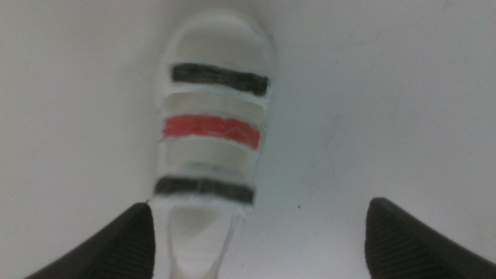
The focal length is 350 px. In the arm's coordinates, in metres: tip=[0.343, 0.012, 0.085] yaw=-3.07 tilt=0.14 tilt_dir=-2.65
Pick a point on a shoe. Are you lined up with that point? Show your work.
Shoe: pixel (213, 132)
Going straight down, the gripper lands at: (245, 184)
Offset right in the image ≈ -0.012 m
Offset up in the image ≈ 0.024 m
Image right, in the arm's axes = (cos(yaw), sin(yaw)) = (cos(-3.07), sin(-3.07)) = (-0.997, -0.072)
Image up, in the arm's axes = (-sin(yaw), cos(yaw)) = (0.072, -0.997)
Move = offset right × image right + offset up × image up = -0.012 × (-0.997, -0.072) + 0.024 × (0.072, -0.997) = (0.014, -0.023) m
Goal = tip + move = (0.343, 0.012) + (0.014, -0.023) = (0.357, -0.011) m
Length of the move = √(0.014² + (-0.023)²) = 0.027 m
Lined up (within 0.02 m)? 0.027 ≥ 0.02, so no
